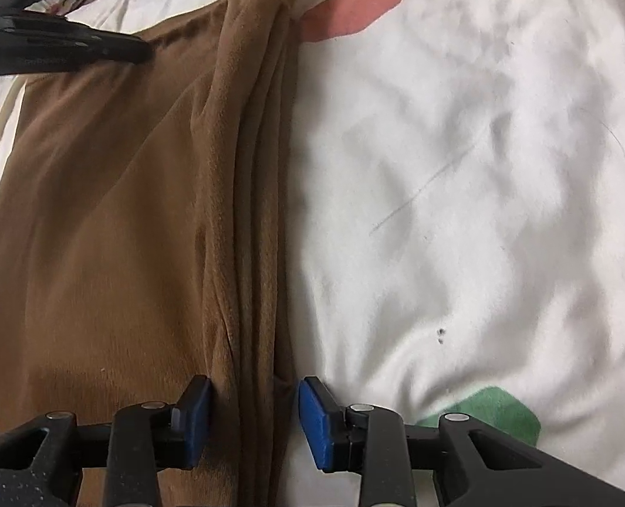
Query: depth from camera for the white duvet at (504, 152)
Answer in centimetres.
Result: 16.3 cm.
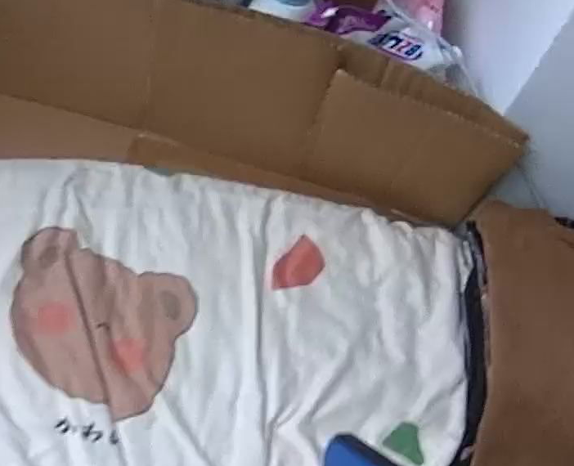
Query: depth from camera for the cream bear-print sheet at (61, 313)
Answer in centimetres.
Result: 61.7 cm.
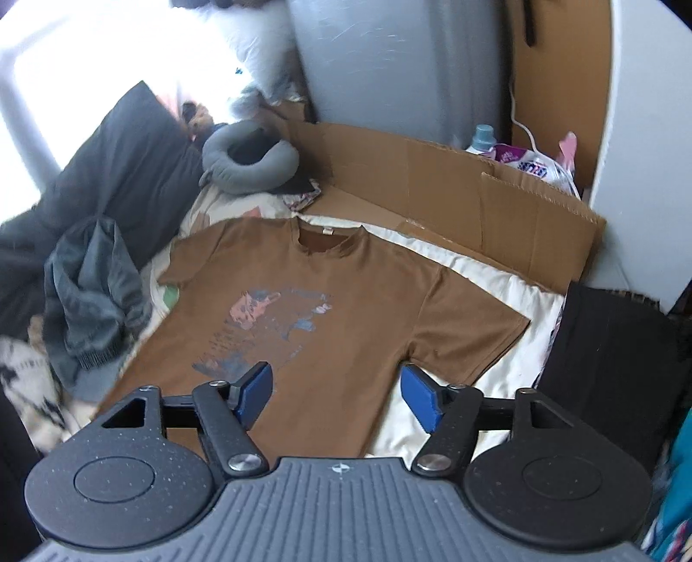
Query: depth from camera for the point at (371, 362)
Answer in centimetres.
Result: 53.2 cm.
